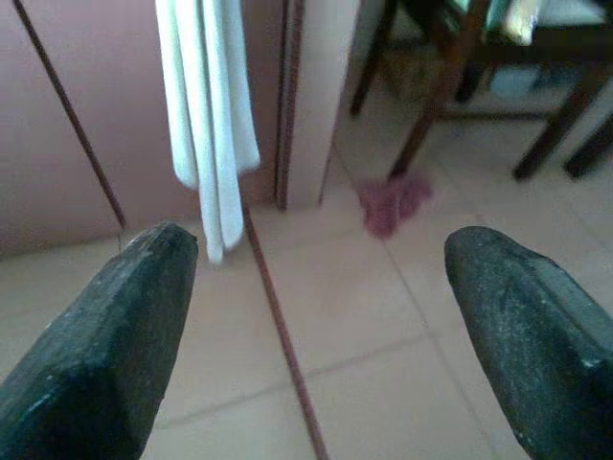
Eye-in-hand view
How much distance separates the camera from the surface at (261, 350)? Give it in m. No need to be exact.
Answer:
Approximately 0.80 meters.
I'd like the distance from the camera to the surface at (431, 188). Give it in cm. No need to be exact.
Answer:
Estimated at 104 centimeters.
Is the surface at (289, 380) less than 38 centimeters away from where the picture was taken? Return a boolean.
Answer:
False
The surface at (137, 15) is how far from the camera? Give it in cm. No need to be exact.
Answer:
53 centimeters.
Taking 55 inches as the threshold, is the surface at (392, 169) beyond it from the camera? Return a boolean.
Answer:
False
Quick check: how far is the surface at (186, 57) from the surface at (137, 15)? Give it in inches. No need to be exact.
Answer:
roughly 5 inches
